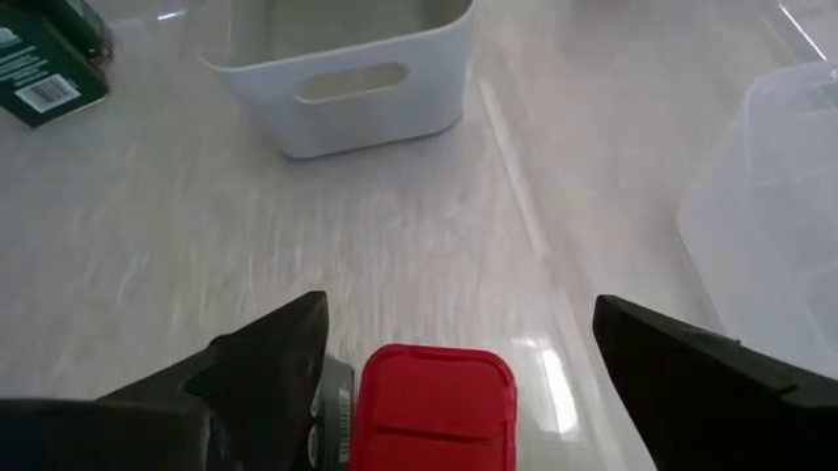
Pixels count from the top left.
distance left right from fingers to the red spice tin at (432,402)?

Left 0.8 cm

In the tool frame, what's the up-or-down component of the offset to the red spice tin at (432,402) from the tool axis?

Down 3.6 cm

Tell me whether the jaws would still fall short of the red spice tin at (432,402) once pushed 2 cm along their axis. Yes or no?

No

